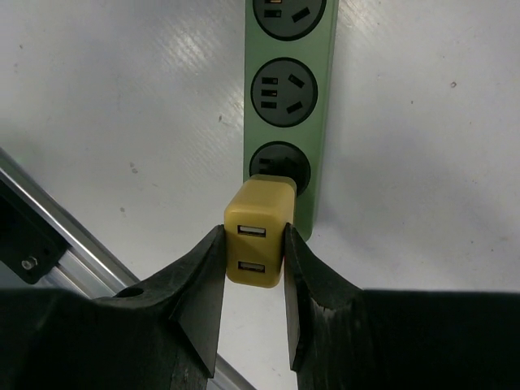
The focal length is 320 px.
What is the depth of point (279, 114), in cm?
17.5
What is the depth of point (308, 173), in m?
0.184
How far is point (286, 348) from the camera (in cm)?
27.5
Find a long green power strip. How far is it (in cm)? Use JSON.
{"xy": [311, 50], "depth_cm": 16.1}
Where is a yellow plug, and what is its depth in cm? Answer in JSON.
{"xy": [257, 215], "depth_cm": 13.1}
